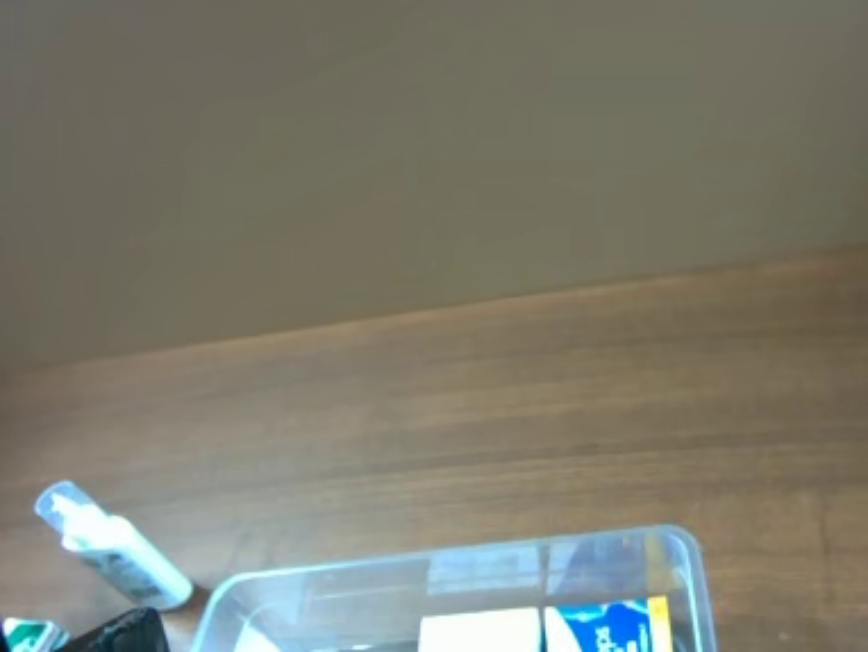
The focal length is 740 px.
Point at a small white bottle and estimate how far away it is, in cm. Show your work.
Position in the image: (103, 539)
Edge pixels: (42, 493), (182, 602)
Size in pixels = √((182 − 42)² + (602 − 493)²) = 177 px
Physical size ≈ 13.9 cm
Distance = focal length × physical size ÷ size in pixels = 740 × 13.9 ÷ 177 = 58.1 cm
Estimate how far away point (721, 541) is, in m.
0.532
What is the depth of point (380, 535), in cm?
60.9
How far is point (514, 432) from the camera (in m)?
0.656
